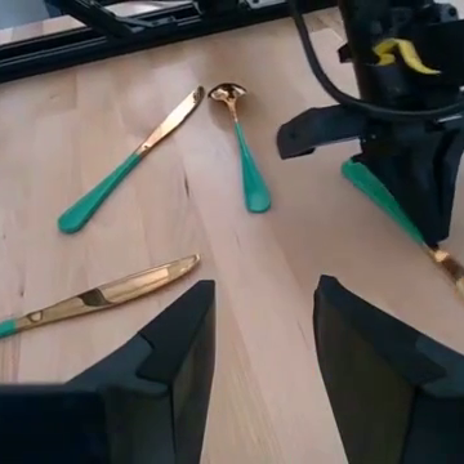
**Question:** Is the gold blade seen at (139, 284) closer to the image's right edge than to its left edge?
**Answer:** No.

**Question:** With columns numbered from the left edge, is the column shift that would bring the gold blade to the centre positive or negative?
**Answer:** Positive.

